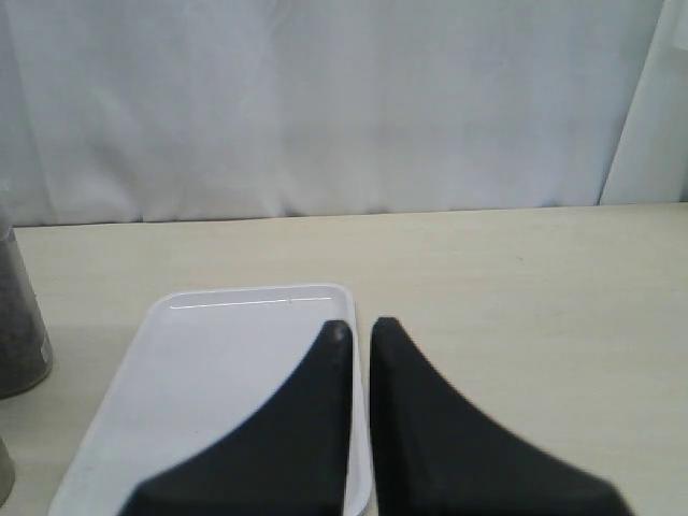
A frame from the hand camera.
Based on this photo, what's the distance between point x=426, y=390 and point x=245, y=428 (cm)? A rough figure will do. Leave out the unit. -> 3
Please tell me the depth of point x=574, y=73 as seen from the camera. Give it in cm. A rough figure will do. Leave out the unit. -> 62
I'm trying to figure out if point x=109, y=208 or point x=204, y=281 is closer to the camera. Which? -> point x=204, y=281
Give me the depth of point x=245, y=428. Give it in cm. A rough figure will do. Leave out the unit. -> 7
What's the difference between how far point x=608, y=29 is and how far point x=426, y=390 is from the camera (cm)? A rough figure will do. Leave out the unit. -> 51
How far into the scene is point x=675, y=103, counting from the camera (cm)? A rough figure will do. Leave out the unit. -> 64
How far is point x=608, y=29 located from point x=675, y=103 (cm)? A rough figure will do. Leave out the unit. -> 13
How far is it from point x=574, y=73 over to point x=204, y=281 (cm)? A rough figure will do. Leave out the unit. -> 49
